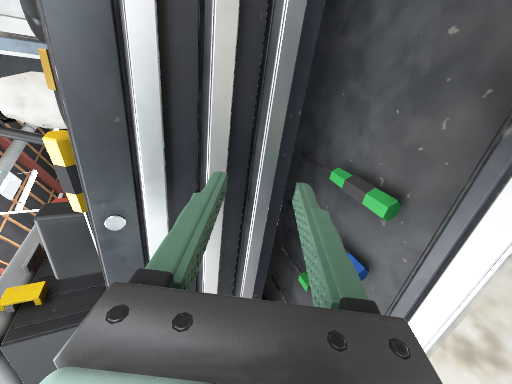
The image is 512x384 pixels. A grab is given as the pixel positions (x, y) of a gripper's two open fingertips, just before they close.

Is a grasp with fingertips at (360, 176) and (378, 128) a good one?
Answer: No

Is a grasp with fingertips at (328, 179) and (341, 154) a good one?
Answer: No

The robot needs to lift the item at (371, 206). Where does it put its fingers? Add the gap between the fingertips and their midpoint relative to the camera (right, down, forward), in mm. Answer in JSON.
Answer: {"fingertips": [[357, 203], [372, 173]], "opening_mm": 46, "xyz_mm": [144, -4, 294]}

